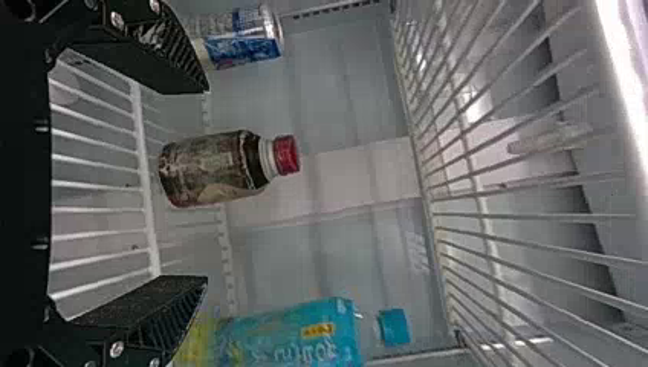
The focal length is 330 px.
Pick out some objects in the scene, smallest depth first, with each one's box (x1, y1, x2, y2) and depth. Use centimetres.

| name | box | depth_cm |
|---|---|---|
| brown bottle | [159, 130, 300, 208] | 30.1 |
| blue can | [185, 5, 283, 70] | 31.3 |

